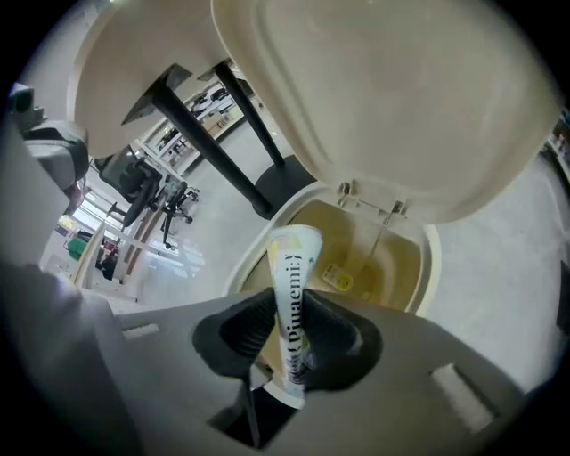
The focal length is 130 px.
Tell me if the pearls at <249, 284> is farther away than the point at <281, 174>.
No pearls in view
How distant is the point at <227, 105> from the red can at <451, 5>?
Not in this picture
